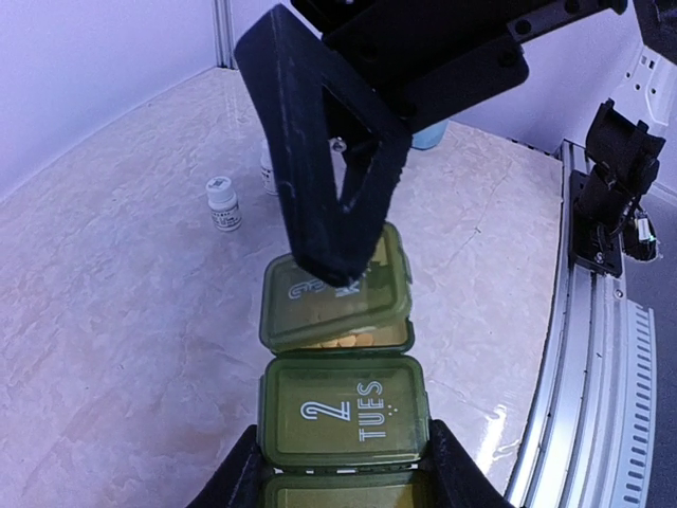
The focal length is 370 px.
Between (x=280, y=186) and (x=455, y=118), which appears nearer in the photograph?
(x=280, y=186)

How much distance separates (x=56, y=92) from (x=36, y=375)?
1.543 ft

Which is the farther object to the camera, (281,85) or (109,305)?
(109,305)

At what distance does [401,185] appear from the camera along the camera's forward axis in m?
0.428

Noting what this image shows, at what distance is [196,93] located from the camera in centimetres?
60.9

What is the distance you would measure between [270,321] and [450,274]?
0.270 m

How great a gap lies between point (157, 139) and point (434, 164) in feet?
1.312

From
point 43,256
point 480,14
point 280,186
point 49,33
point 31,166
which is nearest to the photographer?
point 280,186

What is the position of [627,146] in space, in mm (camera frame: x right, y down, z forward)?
(293, -110, 291)

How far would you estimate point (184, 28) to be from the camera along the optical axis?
62.8cm

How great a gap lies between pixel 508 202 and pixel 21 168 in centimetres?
72.5

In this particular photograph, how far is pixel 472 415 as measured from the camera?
0.246 metres

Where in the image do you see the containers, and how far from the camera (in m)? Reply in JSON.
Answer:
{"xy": [345, 411], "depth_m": 0.083}

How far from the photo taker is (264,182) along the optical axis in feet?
1.356

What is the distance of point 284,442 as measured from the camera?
0.077 meters

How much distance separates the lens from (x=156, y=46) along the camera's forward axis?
589 mm

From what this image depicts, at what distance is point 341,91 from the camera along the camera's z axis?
0.099 meters

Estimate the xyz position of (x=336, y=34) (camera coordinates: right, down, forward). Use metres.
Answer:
(-0.001, -0.072, 0.109)
